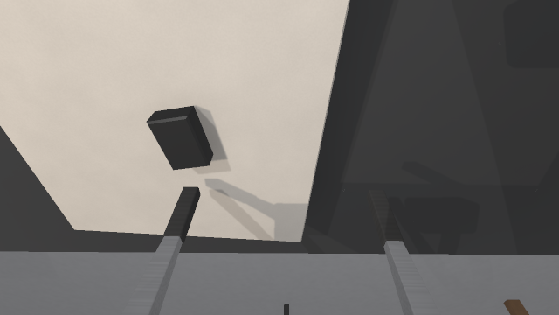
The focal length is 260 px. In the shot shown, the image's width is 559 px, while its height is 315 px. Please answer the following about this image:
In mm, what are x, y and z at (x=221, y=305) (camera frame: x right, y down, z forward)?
(-561, 1429, 2482)

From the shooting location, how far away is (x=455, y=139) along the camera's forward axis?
184 millimetres

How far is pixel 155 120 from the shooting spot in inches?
4.75

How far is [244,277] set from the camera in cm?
213.1

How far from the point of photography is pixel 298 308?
2.486 m

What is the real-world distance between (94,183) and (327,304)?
2.688 meters

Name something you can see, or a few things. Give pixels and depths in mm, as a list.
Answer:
- box [163,61]: 115 mm
- block [181,137]: 125 mm

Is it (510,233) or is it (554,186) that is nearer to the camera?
(554,186)

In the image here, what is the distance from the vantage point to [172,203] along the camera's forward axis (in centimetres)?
17.3

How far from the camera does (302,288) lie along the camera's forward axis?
222.7 centimetres

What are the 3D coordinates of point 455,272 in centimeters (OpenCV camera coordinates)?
(137.9, 90.0, 201.5)

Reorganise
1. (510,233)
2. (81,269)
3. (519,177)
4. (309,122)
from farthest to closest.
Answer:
(81,269) > (510,233) > (519,177) > (309,122)

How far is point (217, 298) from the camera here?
2388 millimetres

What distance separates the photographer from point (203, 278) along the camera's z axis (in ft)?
7.066

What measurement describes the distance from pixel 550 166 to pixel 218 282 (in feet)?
7.756

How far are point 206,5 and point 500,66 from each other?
166 mm

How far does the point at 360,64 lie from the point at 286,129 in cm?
6.2

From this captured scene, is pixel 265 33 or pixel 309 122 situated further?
pixel 309 122
